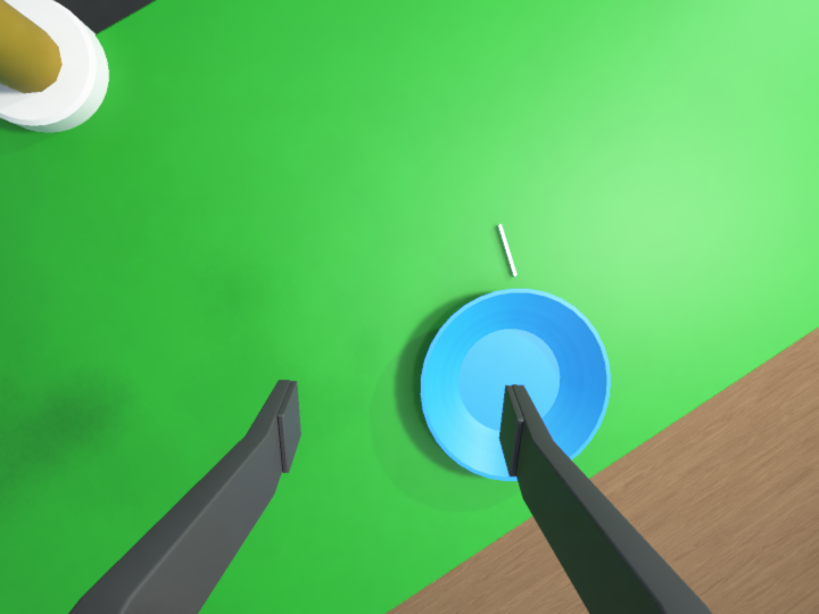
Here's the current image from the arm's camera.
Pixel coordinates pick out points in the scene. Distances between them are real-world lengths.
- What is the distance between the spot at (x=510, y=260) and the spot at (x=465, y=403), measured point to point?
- 12.3 centimetres
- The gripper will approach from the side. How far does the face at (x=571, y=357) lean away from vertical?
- 59°
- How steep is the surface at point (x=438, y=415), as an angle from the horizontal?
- 36°
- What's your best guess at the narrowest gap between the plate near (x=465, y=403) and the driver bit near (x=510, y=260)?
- 2.2 centimetres
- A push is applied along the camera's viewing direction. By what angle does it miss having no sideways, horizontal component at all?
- 7°
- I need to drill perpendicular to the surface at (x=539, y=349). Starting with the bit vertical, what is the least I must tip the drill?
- 0°
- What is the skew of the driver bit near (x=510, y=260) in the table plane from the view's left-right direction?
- 72°
